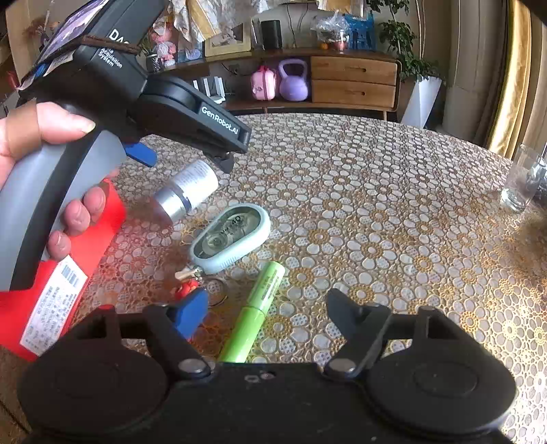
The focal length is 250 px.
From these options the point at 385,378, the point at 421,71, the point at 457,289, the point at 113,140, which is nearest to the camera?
the point at 385,378

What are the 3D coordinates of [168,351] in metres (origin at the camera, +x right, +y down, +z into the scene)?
(-0.028, 0.033, 0.061)

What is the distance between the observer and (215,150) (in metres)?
0.179

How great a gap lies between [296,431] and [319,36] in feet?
5.432

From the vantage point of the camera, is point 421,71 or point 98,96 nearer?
point 98,96

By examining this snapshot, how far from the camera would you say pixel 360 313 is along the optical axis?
0.094 meters

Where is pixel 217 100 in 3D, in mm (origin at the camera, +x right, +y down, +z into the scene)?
(-327, -857, 1469)

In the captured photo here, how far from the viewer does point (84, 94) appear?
9.5 cm

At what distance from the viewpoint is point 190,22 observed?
1168 millimetres

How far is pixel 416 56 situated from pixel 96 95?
1.676 metres

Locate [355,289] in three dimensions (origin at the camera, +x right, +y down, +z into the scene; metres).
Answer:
(0.066, 0.042, 0.183)

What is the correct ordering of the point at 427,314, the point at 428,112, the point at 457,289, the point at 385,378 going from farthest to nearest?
the point at 428,112, the point at 457,289, the point at 427,314, the point at 385,378

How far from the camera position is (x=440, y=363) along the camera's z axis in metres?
0.050

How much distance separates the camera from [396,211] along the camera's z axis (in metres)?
0.235

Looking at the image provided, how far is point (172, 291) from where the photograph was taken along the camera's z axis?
189mm

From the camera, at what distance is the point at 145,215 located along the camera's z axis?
0.877 ft

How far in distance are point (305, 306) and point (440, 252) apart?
136mm

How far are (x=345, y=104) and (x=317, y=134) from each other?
1.175 meters

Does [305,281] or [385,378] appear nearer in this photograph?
[385,378]

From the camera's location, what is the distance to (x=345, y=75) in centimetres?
116.7

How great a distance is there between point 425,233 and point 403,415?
0.705ft

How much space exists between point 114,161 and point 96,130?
0.030m

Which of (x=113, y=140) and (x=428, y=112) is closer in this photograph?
(x=113, y=140)
